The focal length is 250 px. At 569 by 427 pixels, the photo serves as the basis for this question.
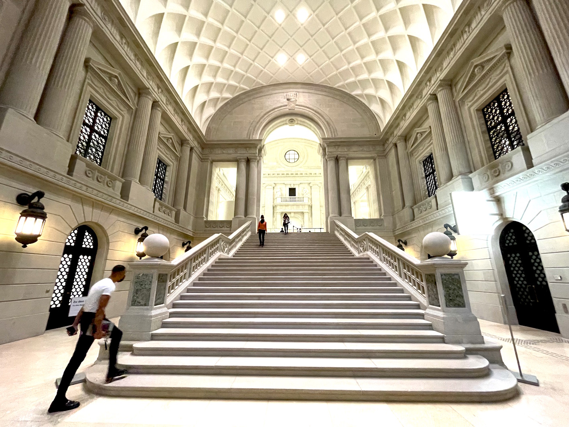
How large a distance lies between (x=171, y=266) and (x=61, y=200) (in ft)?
12.9

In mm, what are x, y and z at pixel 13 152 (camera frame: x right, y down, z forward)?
(-5527, -1255, 5004)

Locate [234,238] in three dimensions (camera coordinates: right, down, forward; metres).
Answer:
(-2.11, 1.04, 10.36)

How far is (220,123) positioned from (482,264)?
15.8m

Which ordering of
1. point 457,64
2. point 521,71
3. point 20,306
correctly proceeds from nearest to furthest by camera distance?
1. point 20,306
2. point 521,71
3. point 457,64

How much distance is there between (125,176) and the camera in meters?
9.19

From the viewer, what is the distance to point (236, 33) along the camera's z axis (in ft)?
43.0

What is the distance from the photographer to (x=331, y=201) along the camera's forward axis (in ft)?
49.7

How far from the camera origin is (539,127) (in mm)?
6023

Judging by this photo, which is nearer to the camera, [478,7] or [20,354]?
[20,354]

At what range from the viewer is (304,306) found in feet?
16.9

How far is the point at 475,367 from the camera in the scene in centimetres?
316

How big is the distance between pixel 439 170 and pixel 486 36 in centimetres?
445

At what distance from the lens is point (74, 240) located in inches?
276

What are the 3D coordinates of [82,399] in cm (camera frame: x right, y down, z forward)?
(-234, 216, 284)

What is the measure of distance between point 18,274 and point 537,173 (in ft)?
39.1

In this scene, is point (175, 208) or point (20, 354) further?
point (175, 208)

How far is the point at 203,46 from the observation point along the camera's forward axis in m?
13.0

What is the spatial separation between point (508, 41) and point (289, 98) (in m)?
11.4

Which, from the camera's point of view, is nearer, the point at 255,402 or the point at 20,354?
the point at 255,402

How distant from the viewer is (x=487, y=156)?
8258 mm

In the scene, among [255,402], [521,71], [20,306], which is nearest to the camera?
[255,402]

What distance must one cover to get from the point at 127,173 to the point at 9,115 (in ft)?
13.8
